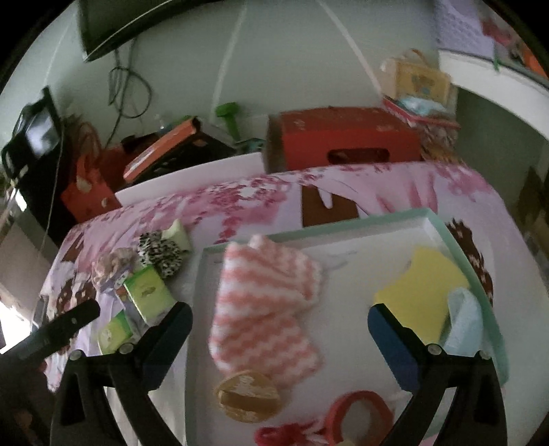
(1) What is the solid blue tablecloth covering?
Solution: The tablecloth is pink and floral, covering a table.
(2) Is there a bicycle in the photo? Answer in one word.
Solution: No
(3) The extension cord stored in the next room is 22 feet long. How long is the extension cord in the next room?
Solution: 22 feet
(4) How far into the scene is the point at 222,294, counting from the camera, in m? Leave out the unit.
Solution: 0.154
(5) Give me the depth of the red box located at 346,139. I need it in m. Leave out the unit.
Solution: 0.398
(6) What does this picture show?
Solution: A pale tray of assorted items, including a pink-and-white fuzzy cloth, sits on a patterned tablecloth with boxes and bags behind it, seen past black gripper fingers.
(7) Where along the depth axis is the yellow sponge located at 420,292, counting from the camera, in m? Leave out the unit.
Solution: 0.152
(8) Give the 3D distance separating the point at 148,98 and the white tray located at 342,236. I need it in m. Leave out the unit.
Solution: 0.750
